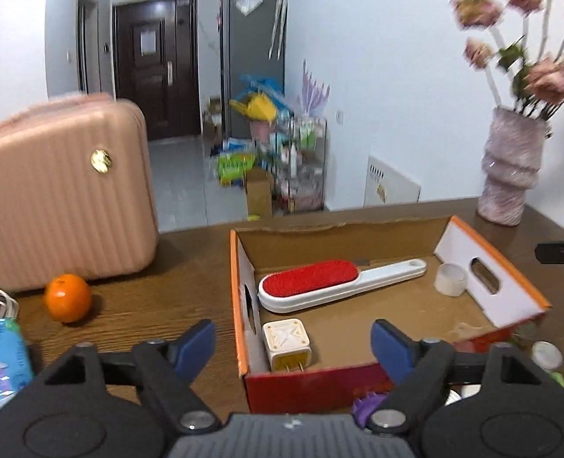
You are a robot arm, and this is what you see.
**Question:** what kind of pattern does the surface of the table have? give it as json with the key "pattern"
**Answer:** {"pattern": "wood grain"}

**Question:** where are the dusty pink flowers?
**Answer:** they're in the ribbed vase at the back right of the table.

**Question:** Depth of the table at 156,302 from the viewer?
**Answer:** 38.1 centimeters

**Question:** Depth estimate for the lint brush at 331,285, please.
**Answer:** 37.0 centimeters

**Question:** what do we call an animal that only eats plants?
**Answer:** a herbivore

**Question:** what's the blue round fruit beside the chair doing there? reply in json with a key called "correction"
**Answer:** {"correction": "the round fruit beside the chair is orange, not blue, and it's just sitting on the table"}

